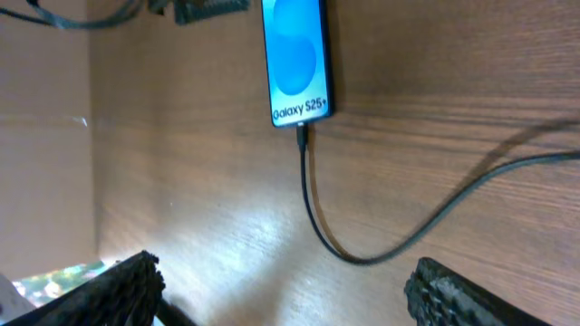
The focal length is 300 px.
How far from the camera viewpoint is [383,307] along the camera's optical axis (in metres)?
0.241

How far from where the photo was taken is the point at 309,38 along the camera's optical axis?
26.5cm

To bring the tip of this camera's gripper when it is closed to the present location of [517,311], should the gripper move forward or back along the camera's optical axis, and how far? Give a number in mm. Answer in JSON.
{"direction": "back", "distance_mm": 36}

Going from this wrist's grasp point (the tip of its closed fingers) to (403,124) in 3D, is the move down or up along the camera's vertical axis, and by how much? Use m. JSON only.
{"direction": "up", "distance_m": 0.063}

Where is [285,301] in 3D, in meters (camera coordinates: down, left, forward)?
(0.152, 0.002, 0.319)

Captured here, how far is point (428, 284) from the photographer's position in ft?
0.278

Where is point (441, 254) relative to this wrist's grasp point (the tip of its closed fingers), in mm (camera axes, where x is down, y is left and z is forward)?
(31, -110, 114)

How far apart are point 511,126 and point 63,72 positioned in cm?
91.7

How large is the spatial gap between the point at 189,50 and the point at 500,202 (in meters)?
0.415

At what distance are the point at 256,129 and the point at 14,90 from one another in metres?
0.698

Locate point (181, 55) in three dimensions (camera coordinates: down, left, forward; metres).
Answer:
(-0.161, 0.160, 0.444)

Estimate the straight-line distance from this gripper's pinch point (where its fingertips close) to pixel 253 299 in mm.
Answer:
297

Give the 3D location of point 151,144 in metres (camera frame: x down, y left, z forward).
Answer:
(-0.032, 0.248, 0.535)

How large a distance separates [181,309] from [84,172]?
52.5cm

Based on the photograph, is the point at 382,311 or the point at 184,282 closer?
the point at 382,311

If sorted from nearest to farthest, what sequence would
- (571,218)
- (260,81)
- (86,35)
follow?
(571,218) < (260,81) < (86,35)

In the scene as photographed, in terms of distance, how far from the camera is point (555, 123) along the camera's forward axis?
16.4 centimetres

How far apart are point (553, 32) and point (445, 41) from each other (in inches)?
2.18

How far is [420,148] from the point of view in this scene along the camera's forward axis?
21.4cm

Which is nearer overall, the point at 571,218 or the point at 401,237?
the point at 571,218

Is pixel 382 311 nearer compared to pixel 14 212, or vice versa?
pixel 382 311

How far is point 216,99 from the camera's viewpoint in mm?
388

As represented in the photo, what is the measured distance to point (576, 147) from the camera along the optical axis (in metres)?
0.159

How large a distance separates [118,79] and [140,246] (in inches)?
14.27

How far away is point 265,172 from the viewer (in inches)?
13.02

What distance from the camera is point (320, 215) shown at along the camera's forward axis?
0.280m

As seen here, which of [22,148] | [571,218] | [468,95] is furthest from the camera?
[22,148]
